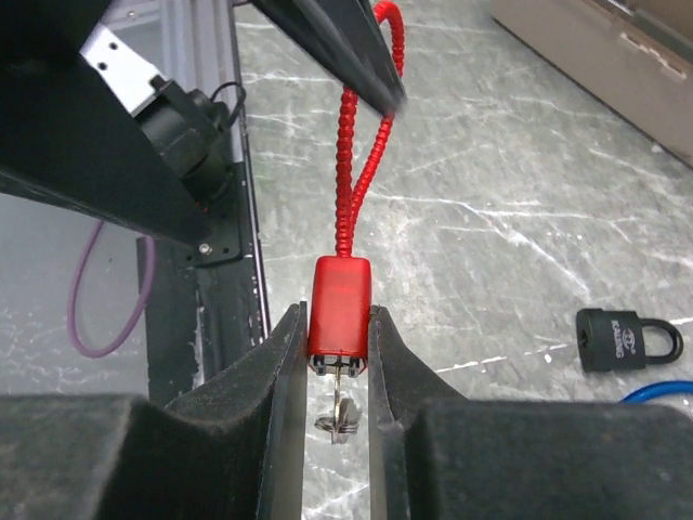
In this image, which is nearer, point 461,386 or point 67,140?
point 67,140

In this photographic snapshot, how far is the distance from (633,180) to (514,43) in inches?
8.33

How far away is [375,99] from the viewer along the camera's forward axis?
114mm

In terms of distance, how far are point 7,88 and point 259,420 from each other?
0.434ft

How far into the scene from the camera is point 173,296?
0.49 m

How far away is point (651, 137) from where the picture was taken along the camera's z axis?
19.12 inches

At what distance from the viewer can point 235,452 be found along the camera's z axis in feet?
0.21

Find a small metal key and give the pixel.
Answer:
(337, 414)

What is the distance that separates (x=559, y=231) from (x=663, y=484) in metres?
0.48

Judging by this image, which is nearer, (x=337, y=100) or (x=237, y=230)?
(x=237, y=230)

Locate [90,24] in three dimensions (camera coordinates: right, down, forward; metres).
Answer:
(-0.083, -0.076, 0.153)

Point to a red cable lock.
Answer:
[339, 303]

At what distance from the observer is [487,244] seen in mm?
474

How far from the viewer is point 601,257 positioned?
45.6 cm

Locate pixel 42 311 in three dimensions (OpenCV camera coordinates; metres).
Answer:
(-0.322, 0.054, 0.503)

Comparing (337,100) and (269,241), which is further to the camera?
(337,100)

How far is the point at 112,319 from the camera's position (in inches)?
19.35

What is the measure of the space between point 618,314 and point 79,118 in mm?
432

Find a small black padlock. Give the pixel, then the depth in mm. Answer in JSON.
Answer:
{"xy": [628, 339], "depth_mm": 405}

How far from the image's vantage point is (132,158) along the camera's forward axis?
164mm
